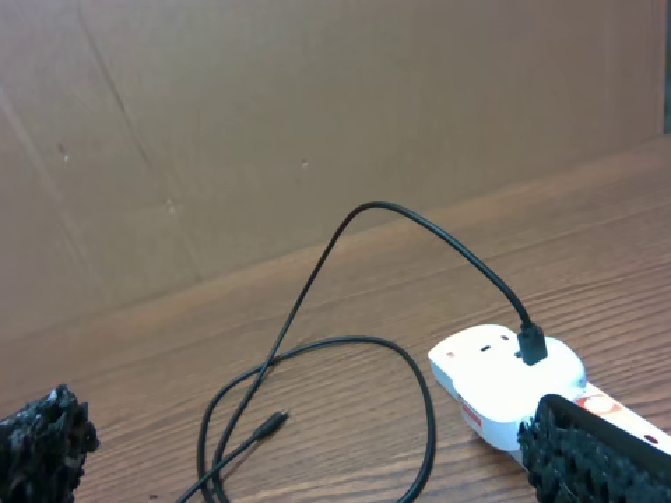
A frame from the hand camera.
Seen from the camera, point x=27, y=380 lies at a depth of 21.5 inches.
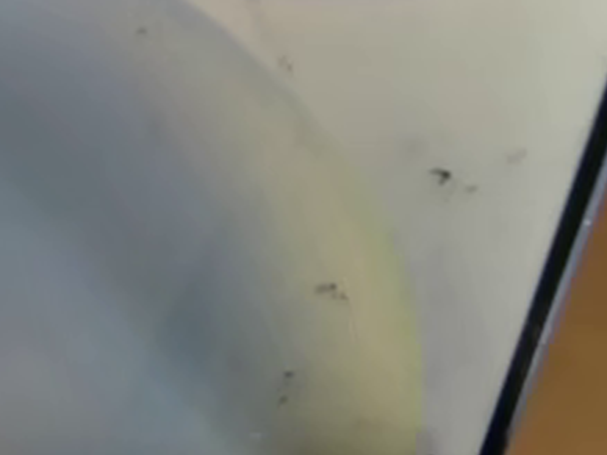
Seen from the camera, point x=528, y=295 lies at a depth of 3.3 inches.
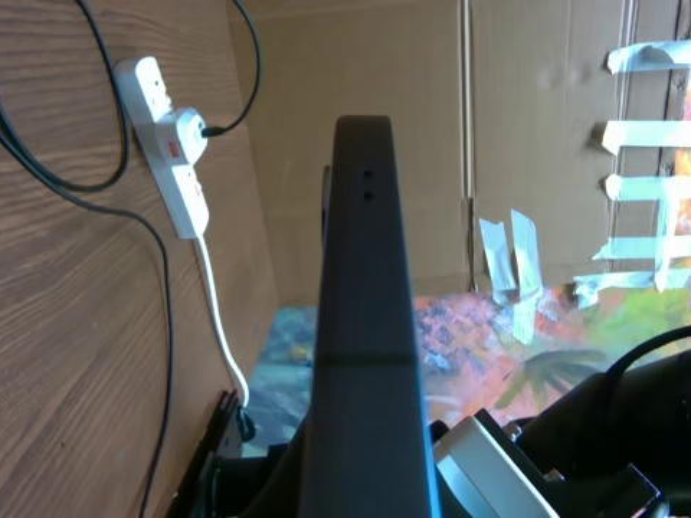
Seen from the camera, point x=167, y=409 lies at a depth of 20.2 inches.
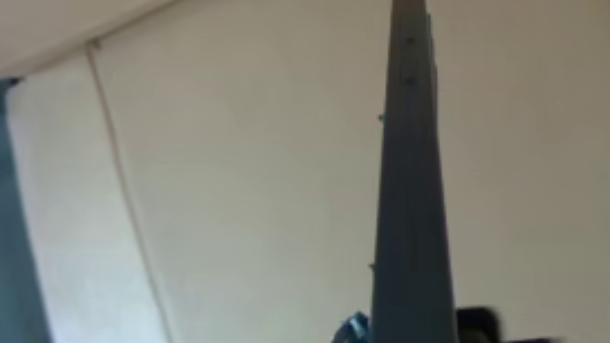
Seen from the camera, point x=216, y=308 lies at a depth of 37.2 inches.
